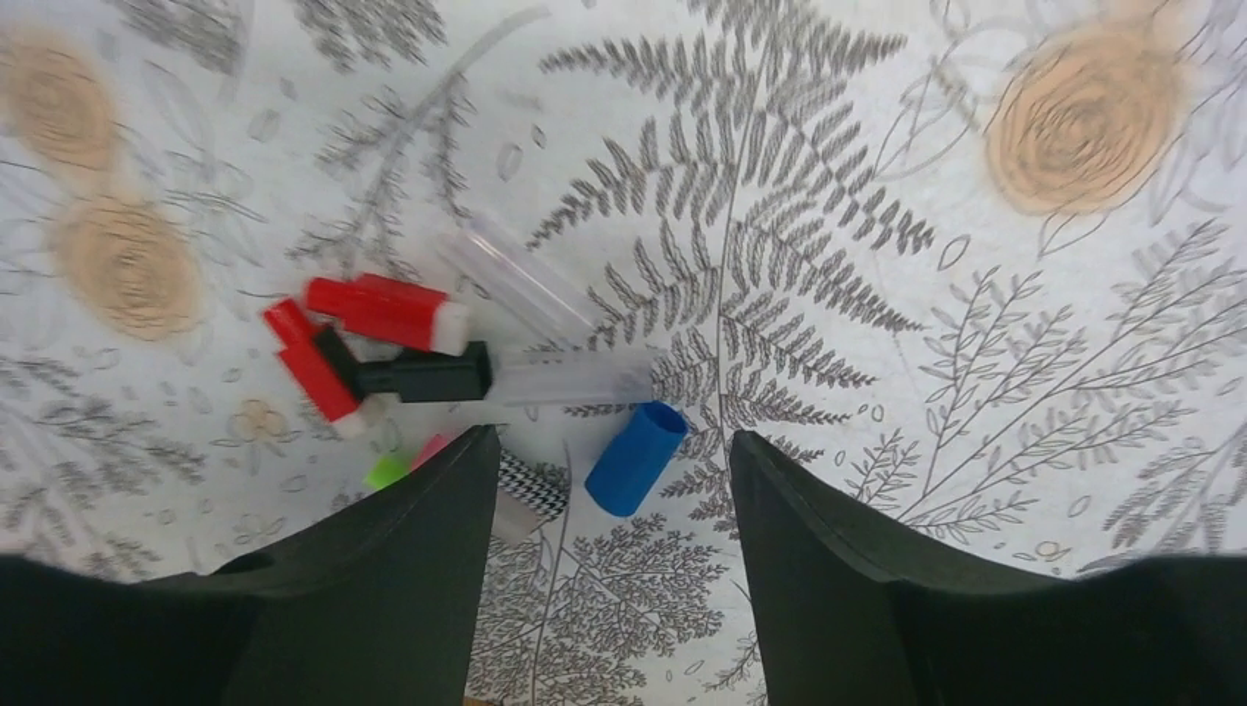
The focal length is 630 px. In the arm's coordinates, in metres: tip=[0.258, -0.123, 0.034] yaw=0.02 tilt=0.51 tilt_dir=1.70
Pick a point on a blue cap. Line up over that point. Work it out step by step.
Blue cap: at (635, 458)
Spot straight below the gripper: (623, 394)
Error right in the image ≈ 0.005 m
Error up in the image ≈ -0.012 m
Image right, in the arm's axes = (cos(yaw), sin(yaw)) = (cos(0.02), sin(0.02)) = (1.000, 0.020)
Image up, in the arm's axes = (-sin(yaw), cos(yaw)) = (-0.020, 1.000)
Move = error right × image right + error up × image up = 0.005 × (1.000, 0.020) + (-0.012) × (-0.020, 1.000) = (0.005, -0.012) m
Target = tip + move = (0.258, -0.123) + (0.005, -0.012) = (0.263, -0.135) m
Distance to move = √(0.005² + (-0.012)²) = 0.013 m
Lined up to begin with (within 0.02 m)? 0.013 < 0.02, so yes
